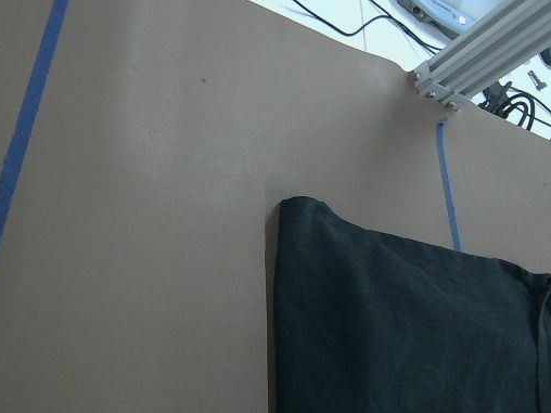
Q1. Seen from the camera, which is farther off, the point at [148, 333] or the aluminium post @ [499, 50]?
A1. Farther: the aluminium post @ [499, 50]

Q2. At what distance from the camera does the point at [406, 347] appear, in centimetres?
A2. 40.8 centimetres from the camera.

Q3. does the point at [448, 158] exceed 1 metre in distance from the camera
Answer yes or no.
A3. No

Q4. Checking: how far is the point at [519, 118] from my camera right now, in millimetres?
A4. That's 793 millimetres.

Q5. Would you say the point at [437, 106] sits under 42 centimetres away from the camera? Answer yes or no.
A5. No

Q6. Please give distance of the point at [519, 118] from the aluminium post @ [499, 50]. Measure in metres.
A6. Close to 0.326 metres.

